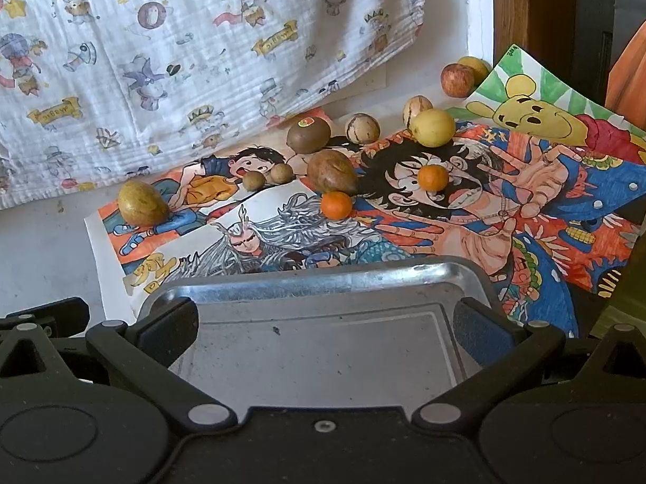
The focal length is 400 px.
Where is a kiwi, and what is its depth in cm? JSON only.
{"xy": [331, 172], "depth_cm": 44.2}
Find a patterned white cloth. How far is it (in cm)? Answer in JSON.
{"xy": [111, 12], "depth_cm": 38.2}
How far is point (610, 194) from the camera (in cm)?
36.4
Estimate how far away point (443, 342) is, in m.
0.286
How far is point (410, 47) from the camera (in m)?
0.667
